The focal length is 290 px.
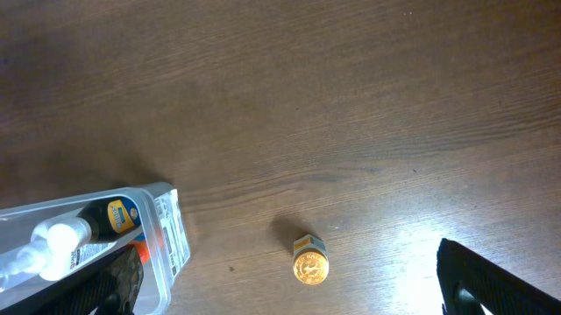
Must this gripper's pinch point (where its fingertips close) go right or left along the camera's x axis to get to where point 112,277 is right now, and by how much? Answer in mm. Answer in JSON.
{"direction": "left", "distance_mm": 43}

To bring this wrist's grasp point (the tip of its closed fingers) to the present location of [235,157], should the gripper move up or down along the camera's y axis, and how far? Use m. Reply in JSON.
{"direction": "up", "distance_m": 0.033}

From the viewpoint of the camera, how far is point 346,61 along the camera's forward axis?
0.340 metres

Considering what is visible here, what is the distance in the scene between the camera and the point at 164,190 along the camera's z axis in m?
0.334

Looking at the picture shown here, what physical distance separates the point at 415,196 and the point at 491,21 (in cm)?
22.2

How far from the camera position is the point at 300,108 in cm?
34.9

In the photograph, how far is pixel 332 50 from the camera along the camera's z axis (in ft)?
1.116

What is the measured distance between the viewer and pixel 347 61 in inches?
13.40

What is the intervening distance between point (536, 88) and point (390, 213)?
22.3 centimetres

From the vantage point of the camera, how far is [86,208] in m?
0.300

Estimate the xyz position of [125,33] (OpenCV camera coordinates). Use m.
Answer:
(-0.191, -0.154, 0.353)

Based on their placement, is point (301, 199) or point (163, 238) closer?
point (163, 238)

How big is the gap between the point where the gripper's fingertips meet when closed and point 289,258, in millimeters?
291

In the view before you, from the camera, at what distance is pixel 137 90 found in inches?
14.10

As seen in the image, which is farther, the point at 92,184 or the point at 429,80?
the point at 92,184

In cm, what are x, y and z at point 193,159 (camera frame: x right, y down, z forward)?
(-10.8, 0.4, 36.2)

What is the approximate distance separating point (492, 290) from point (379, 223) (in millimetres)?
304

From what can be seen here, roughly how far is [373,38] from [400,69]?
49 millimetres

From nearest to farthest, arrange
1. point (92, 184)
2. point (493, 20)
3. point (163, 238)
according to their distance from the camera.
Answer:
point (163, 238) → point (493, 20) → point (92, 184)

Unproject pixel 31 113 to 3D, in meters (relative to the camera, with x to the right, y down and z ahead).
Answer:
(-0.324, -0.057, 0.369)

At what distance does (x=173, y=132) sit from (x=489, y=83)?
1.274 ft

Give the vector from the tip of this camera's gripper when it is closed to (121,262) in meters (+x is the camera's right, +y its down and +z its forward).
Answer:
(-0.044, -0.005, -0.015)

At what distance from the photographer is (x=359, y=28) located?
1.103 feet

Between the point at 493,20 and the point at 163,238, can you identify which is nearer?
the point at 163,238

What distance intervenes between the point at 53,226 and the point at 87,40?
236 millimetres

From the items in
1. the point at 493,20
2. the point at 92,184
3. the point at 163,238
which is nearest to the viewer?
the point at 163,238

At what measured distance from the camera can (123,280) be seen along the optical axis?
78 millimetres
